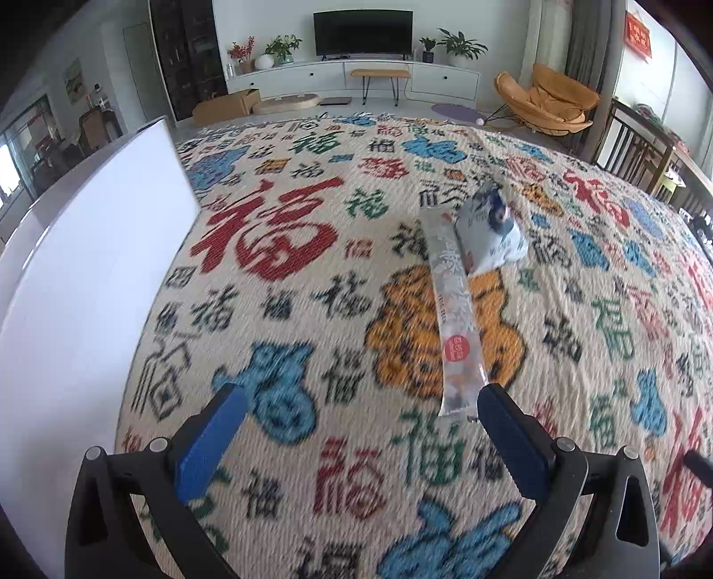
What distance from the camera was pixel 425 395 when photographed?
0.126 metres

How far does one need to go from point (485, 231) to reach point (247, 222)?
172 millimetres

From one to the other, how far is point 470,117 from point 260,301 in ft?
7.485

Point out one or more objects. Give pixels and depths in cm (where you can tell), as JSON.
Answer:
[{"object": "white pyramid-shaped pouch", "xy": [490, 231], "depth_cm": 14.6}, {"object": "long clear snack stick", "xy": [452, 307]}, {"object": "white board", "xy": [88, 276]}, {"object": "woven cloth", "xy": [312, 312], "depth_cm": 15.2}]

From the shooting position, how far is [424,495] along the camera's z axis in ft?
0.328

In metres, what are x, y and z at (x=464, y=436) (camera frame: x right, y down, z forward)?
(0.049, 0.061, 0.113)

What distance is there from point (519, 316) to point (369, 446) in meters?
0.114

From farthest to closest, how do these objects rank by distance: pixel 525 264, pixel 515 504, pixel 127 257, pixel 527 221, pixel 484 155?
pixel 484 155 → pixel 527 221 → pixel 525 264 → pixel 127 257 → pixel 515 504

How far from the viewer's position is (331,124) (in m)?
0.313

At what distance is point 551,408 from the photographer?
0.380ft

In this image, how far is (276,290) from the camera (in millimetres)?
161

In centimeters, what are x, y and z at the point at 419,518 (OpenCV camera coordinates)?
(2.6, 9.4, 9.3)

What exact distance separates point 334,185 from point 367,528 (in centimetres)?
24.1

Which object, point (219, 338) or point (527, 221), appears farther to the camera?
point (527, 221)

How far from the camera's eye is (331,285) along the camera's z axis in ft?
0.533

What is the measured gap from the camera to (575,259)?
0.175 m

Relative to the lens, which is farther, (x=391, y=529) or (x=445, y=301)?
(x=445, y=301)

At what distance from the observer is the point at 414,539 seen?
0.287 ft
